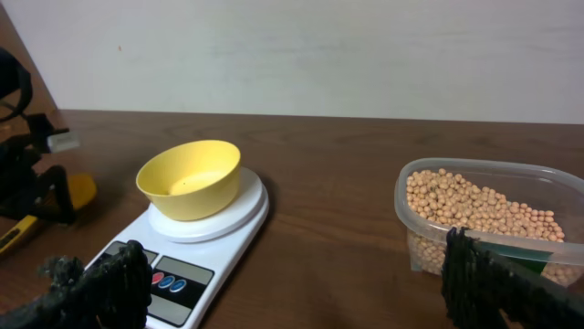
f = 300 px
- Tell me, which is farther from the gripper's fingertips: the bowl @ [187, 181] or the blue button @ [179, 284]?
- The bowl.
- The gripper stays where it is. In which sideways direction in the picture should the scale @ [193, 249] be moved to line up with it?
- Right.
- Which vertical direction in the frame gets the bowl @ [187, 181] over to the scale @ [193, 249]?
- Down.
